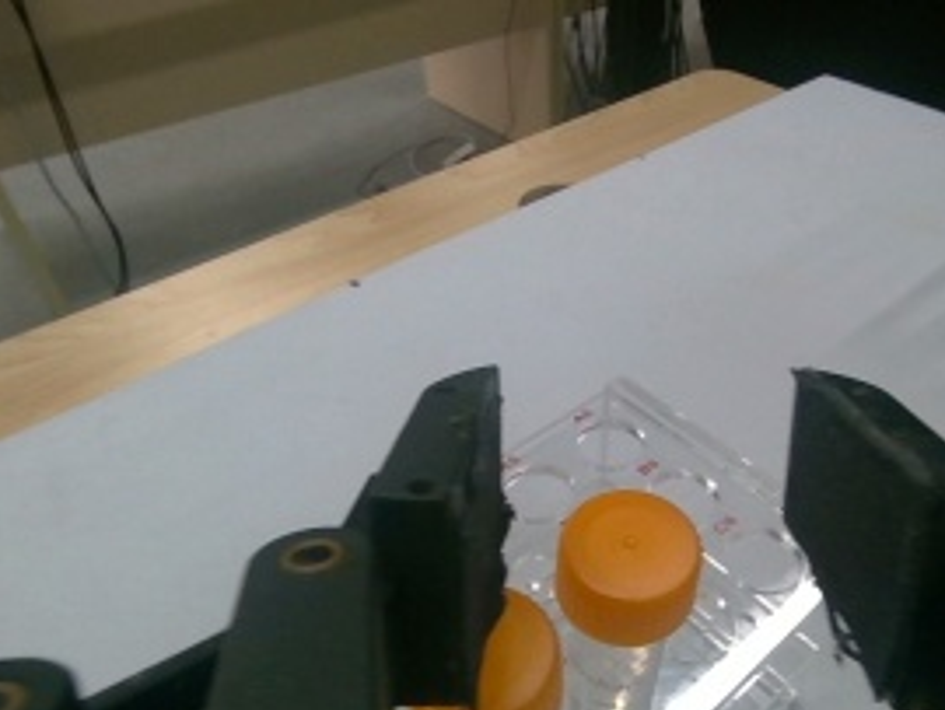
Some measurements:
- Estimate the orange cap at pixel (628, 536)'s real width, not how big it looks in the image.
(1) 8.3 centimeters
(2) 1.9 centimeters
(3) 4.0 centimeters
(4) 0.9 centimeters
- 2
